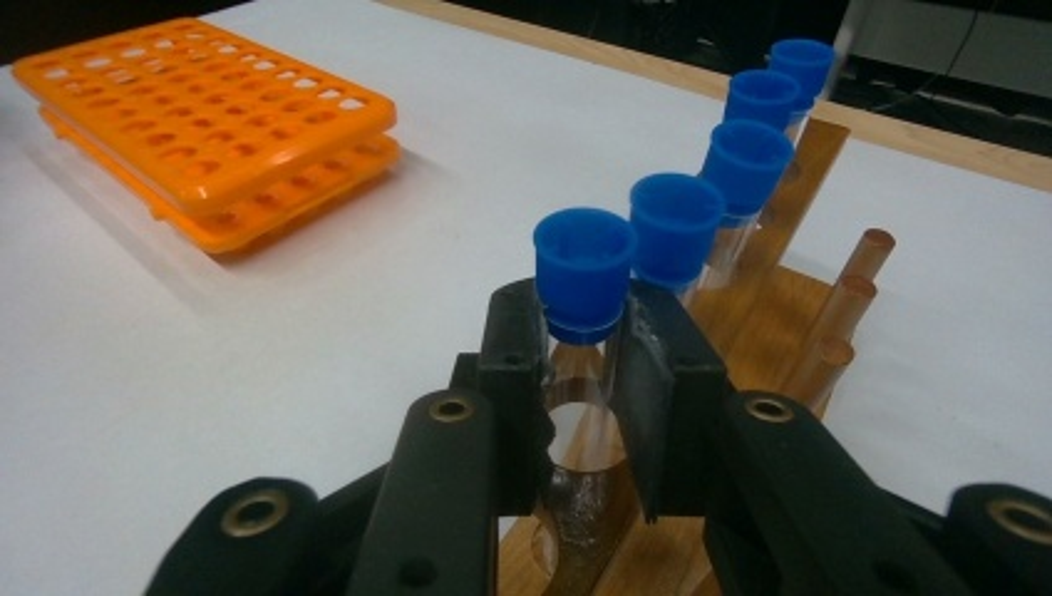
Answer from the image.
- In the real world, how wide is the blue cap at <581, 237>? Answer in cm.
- Roughly 1.3 cm.
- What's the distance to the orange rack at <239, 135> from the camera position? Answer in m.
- It's 0.278 m away.
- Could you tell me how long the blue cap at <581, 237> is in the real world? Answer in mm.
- close to 20 mm
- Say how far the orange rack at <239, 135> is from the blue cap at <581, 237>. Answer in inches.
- 10.3 in or so.
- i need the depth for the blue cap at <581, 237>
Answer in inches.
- 3.2 in or so.
